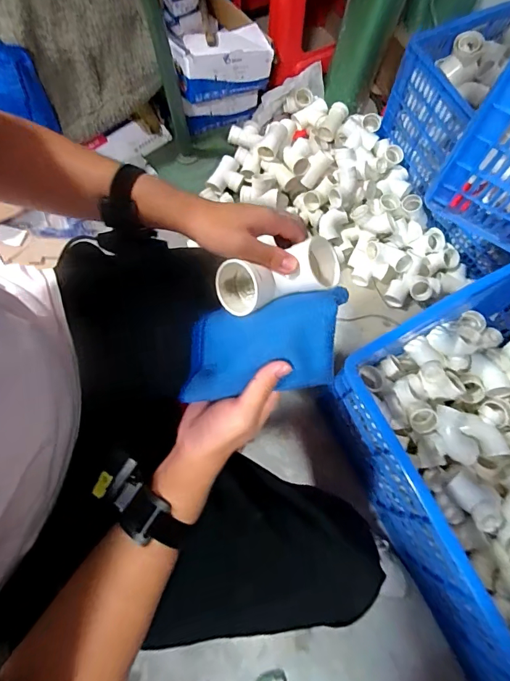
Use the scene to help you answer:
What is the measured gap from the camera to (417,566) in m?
0.885

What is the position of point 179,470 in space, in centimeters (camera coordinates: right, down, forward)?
(-6.3, 10.7, 38.8)

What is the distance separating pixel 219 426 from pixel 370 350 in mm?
415

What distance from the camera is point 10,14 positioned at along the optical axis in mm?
790

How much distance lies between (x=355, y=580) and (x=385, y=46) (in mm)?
1324

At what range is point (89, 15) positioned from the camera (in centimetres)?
83.6

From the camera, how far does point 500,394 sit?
2.931 ft

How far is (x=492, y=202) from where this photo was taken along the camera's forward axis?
65.8 centimetres

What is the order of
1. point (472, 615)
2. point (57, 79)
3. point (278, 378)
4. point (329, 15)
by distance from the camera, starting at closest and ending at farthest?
point (278, 378), point (472, 615), point (57, 79), point (329, 15)

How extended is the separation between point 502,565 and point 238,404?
0.744 m

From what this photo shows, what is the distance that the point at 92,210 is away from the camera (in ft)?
1.334

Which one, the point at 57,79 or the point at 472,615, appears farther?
the point at 57,79

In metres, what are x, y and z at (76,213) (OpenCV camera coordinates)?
(-0.178, -0.131, 0.410)

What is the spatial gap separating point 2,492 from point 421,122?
1.130 m

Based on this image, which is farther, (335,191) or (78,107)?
(335,191)

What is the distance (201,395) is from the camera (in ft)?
1.291

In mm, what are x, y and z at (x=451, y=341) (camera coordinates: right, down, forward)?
(420, -6, 867)

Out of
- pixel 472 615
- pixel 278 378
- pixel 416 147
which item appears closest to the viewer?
pixel 278 378

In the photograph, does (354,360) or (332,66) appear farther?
(332,66)

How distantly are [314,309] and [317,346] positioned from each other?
35 millimetres

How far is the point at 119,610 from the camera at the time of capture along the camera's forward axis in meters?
0.362

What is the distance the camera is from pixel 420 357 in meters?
0.895

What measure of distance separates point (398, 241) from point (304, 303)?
2.935 ft
